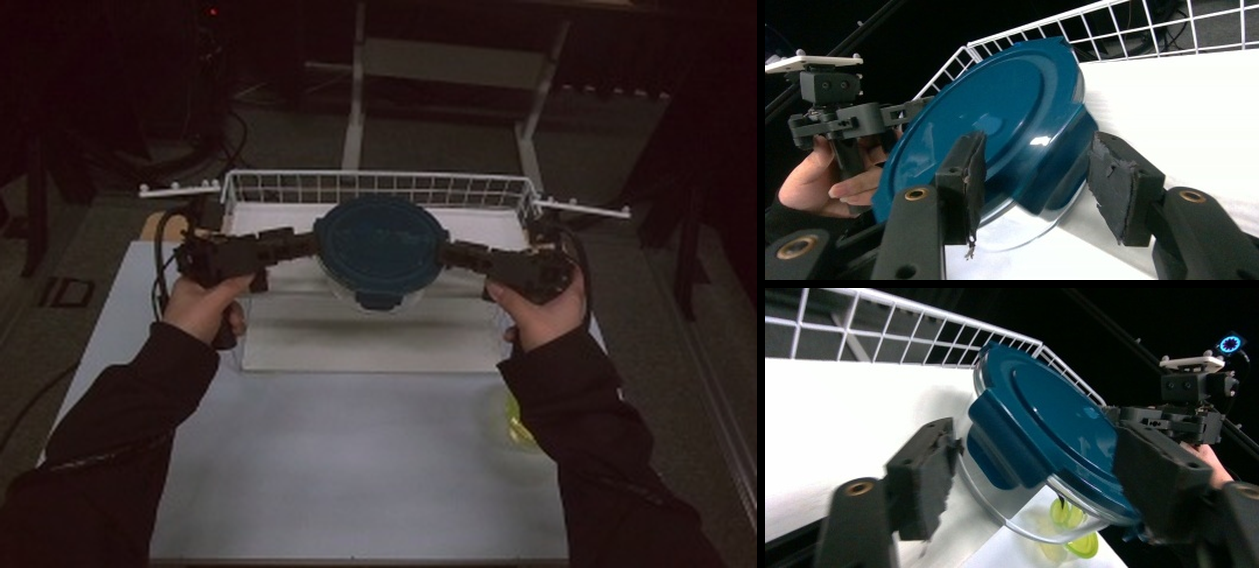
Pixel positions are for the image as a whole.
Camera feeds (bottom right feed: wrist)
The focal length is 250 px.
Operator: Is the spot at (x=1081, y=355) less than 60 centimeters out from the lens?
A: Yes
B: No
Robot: B
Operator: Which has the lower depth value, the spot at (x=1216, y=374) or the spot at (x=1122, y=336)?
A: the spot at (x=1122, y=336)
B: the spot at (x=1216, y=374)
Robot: B
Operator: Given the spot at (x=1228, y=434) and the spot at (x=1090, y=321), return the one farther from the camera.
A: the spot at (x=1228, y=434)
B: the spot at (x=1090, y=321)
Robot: B
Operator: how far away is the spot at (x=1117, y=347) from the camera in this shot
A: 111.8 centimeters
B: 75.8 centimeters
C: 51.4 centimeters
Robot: A
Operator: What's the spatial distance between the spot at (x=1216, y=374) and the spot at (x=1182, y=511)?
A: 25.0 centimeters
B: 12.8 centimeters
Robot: A
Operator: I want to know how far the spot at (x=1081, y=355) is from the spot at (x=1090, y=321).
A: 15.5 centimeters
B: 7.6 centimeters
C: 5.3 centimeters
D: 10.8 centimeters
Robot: A
